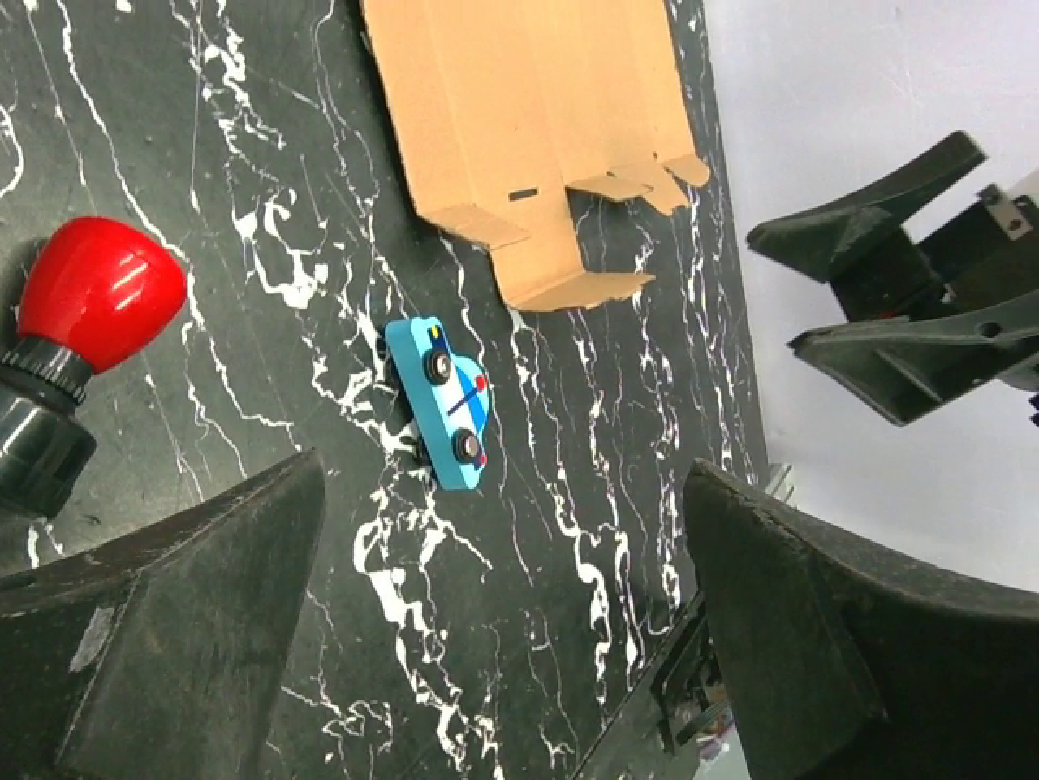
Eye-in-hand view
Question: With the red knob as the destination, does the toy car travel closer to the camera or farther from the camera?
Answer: closer

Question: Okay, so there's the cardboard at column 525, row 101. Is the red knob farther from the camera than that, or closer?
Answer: closer

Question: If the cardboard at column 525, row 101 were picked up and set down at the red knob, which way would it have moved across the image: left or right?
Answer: left

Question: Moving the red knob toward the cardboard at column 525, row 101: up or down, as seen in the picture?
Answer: up

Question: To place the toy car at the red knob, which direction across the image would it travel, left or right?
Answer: left

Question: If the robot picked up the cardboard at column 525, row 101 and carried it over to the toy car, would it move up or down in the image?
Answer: down

